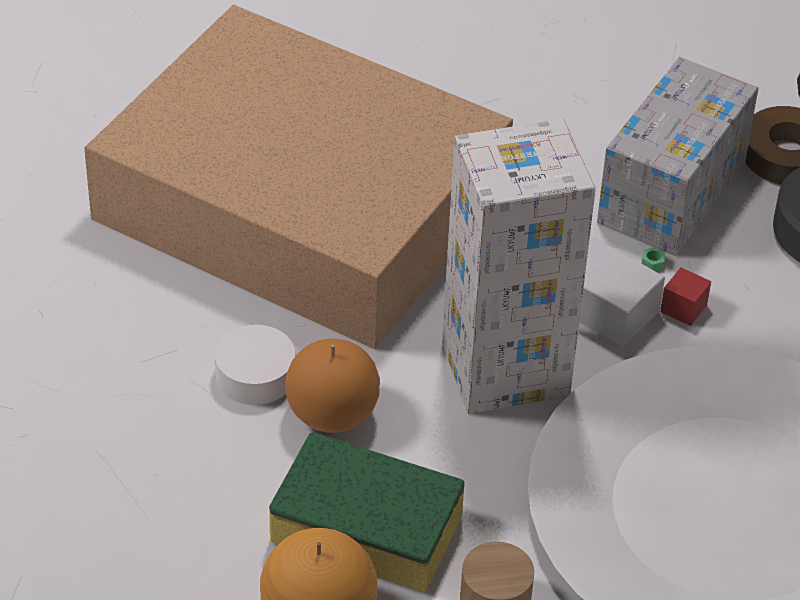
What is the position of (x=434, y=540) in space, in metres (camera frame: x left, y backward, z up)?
(-0.022, -1.466, -0.152)

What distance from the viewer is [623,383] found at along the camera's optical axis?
1.594 m

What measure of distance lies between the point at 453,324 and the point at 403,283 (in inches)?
2.33

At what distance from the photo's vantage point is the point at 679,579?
1.490m

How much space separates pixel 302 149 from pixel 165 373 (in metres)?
0.192

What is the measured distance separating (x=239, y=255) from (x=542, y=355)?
234 millimetres

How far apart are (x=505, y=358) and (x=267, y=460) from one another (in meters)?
0.174

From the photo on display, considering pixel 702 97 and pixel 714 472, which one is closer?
pixel 714 472

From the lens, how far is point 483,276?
149.1 centimetres

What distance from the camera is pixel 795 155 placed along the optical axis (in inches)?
68.98

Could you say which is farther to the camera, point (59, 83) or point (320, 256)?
point (59, 83)

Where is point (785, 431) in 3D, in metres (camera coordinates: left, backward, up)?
(-0.263, -1.579, -0.090)

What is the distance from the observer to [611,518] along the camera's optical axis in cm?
152.2

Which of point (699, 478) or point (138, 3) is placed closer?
point (699, 478)

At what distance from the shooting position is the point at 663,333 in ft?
5.401

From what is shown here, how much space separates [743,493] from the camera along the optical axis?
154.1cm

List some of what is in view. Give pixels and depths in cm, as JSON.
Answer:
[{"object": "box", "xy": [516, 264], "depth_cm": 149.1}]

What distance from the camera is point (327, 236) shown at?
1600 millimetres
